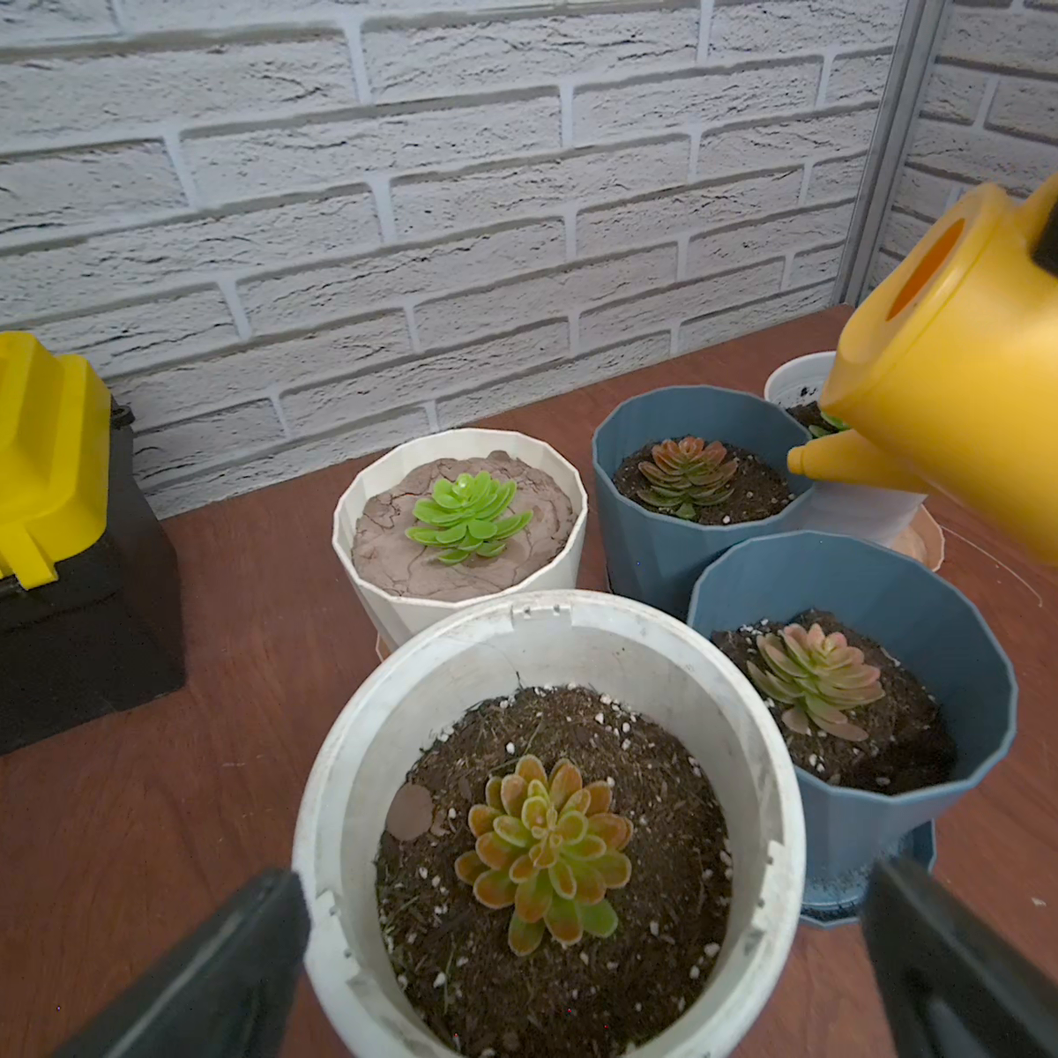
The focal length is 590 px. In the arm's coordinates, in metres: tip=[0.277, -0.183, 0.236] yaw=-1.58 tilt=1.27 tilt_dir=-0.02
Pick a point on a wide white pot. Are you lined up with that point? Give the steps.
Wide white pot: pixel (344, 780)
Where the gripper would land if lowered vertically: (580, 1044)
Gap right in the picture ≈ -0.085 m
Gap up in the picture ≈ 0.065 m
Picture right, in the arm's axes = (cos(yaw), sin(yaw)) = (cos(-1.58), sin(-1.58)) = (-0.009, -1.000)
Picture up, in the arm's axes = (-sin(yaw), cos(yaw)) = (1.000, -0.009)
Move = gap right * picture right + gap up * picture up = -0.085 * (-0.009, -1.000) + 0.065 * (1.000, -0.009) = (0.066, 0.084) m
Target = tip + move = (0.277, -0.183) + (0.066, 0.084) = (0.343, -0.099) m
Distance to move = sqrt(0.066^2 + 0.084^2) = 0.107 m
Lined up (within 0.02 m)? 0.107 >= 0.02, so no
